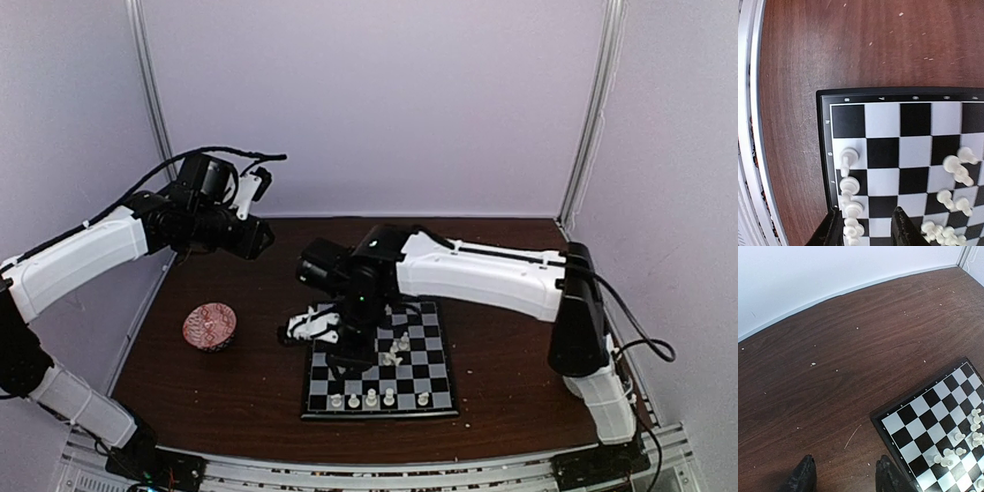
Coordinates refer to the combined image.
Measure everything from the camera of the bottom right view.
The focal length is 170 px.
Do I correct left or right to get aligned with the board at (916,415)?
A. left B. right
B
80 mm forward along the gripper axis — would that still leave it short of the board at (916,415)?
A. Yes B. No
A
